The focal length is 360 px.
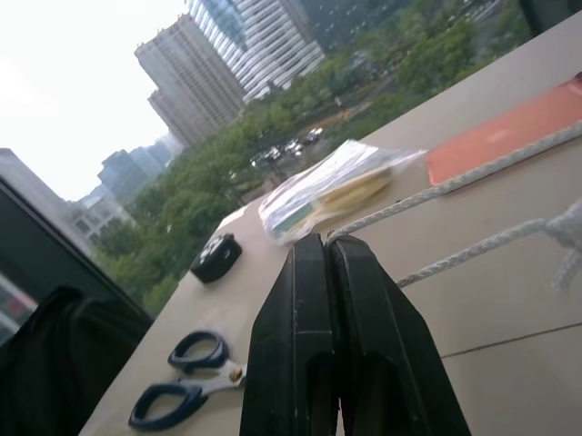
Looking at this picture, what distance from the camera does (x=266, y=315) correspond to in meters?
0.068

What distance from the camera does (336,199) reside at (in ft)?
1.407

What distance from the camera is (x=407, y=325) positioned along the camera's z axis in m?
0.064

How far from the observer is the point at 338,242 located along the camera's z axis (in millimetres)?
89

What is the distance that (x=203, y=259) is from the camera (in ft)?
1.793

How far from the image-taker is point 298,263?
7.8 centimetres

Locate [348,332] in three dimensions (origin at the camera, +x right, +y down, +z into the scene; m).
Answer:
(0.011, 0.020, 0.064)

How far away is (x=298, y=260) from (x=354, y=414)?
0.104 ft

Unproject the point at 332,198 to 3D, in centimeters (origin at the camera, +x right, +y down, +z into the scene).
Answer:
(5.4, -2.6, 43.3)

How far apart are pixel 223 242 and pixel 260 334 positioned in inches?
19.73

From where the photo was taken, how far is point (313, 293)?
69 mm

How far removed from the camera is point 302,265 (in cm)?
7.7

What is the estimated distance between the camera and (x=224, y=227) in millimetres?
766

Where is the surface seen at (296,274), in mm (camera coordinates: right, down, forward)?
(2, 11, 74)
